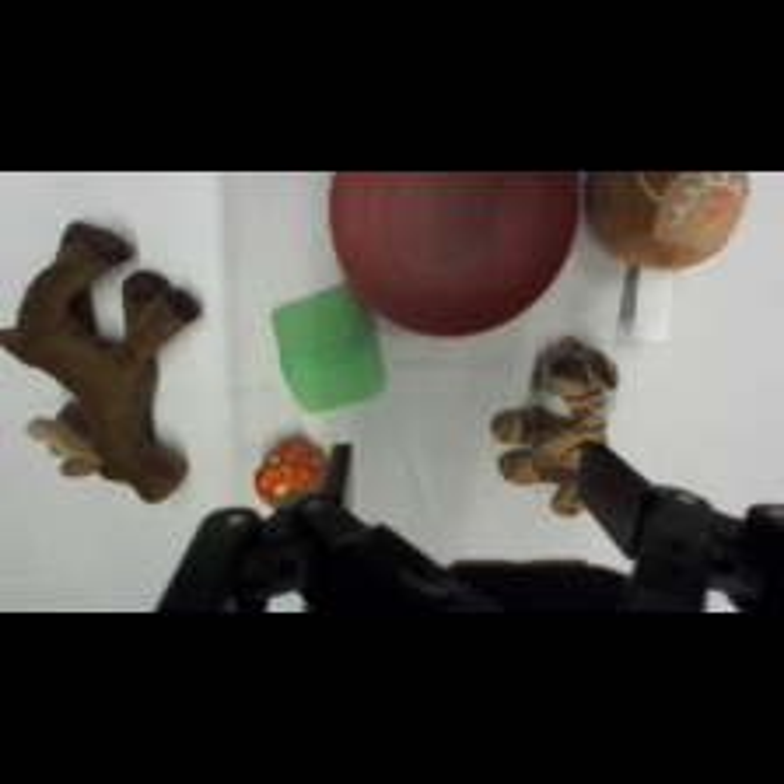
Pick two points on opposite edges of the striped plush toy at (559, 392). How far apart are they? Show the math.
Actual span ≈ 13.5 cm
Opposite edges: (531, 483), (576, 340)
Span in the image = sqrt((576 - 531)^2 + (483 - 340)^2) = 150 px
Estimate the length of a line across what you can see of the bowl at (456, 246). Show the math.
Actual span ≈ 16.7 cm
Opposite edges: (337, 253), (568, 253)
Span in the image = 568 - 337 = 231 px
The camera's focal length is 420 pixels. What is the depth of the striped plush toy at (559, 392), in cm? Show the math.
Depth = focal length * actual span / span in the image = 420 * 13.5 / 150 = 37.8 cm
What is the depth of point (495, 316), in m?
0.323
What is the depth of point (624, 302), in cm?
36.8
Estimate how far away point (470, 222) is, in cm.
34.5
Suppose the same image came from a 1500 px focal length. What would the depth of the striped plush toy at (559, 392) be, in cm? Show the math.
Depth = focal length * actual span / span in the image = 1500 * 13.5 / 150 = 135.0 cm
